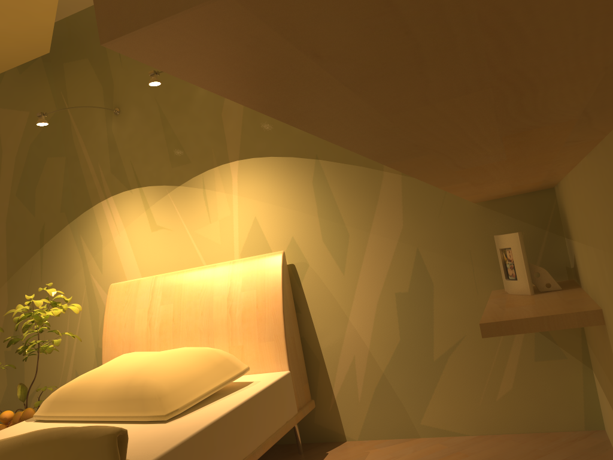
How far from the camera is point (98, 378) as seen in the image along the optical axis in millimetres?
2073

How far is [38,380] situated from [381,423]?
79.6 inches

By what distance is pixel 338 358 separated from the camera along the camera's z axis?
7.84 ft

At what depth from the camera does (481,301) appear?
216 cm

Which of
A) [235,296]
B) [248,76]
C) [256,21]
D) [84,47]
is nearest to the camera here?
[256,21]

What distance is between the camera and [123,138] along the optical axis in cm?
282

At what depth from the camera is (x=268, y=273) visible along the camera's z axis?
2.40 metres

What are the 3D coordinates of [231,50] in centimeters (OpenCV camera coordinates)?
(-4, -9, 26)

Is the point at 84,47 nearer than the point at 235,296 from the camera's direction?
No

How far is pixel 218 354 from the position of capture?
6.92 ft

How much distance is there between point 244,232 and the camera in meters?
2.56

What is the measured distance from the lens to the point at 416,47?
301 mm

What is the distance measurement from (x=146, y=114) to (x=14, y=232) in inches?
45.0

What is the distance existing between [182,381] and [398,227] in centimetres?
108

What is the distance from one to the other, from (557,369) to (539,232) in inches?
21.0

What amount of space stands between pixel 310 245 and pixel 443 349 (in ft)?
2.40

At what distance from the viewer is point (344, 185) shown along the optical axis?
93.3 inches

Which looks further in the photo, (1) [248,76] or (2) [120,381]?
(2) [120,381]

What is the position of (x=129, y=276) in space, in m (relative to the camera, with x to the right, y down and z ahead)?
(-0.94, 0.25, 2.82)

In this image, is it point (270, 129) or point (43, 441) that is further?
point (270, 129)

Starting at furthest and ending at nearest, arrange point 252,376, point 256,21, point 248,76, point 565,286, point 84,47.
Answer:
1. point 84,47
2. point 252,376
3. point 565,286
4. point 248,76
5. point 256,21

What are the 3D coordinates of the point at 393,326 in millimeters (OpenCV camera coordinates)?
(374, 418, 2295)

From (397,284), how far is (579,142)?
1489 millimetres
